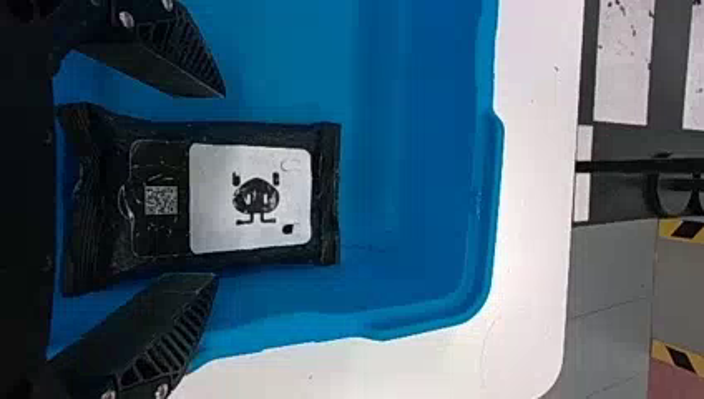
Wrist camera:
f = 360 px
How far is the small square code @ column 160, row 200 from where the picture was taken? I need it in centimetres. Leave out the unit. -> 17.2
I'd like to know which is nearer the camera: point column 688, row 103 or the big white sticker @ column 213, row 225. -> big white sticker @ column 213, row 225
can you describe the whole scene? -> a dark gripper with two ribbed fingers is over a blue bin that holds a black packet with a cartoon face on its label. the bin sits on a white surface with rounded corners. off to the right there's a grey floor and some yellow and black striped markings.
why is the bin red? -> it isn't red, the bin is blue.
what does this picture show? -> a black pack with a white label lies in a blue plastic bin, with two dark gripper fingers reaching in around it.
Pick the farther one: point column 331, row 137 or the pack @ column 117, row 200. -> point column 331, row 137
